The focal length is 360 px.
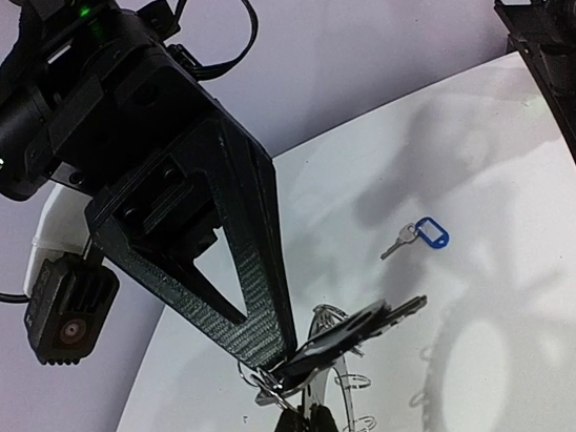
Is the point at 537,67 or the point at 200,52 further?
the point at 200,52

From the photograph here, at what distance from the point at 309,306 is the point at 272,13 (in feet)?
1.60

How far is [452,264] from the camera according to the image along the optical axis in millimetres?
314

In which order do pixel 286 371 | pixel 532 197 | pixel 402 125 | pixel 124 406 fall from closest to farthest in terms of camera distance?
pixel 286 371 < pixel 532 197 < pixel 402 125 < pixel 124 406

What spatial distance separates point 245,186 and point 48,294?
102mm

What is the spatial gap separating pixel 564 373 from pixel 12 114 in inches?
14.87

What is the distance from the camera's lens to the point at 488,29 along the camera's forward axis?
0.48 meters

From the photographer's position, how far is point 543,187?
28.6 cm

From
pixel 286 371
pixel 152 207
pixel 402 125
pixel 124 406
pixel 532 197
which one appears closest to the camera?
pixel 286 371

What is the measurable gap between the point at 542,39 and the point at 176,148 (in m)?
0.36

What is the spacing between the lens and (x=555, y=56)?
279 mm

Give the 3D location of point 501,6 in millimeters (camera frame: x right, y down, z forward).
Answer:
(210, -211, 274)

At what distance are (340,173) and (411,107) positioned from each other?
6.21 inches

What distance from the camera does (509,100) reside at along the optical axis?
388 mm

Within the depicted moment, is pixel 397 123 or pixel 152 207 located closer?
pixel 152 207

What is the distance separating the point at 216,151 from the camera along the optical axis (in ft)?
0.35

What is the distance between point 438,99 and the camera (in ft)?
1.62

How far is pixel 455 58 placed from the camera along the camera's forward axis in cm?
54.0

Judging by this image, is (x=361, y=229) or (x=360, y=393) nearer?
(x=360, y=393)

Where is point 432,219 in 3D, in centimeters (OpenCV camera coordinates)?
(15.5, 0.3, 36.6)

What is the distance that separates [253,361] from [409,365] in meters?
0.23

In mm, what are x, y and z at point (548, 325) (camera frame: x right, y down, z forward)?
(197, 81, 215)

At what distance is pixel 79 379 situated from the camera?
1.753 ft
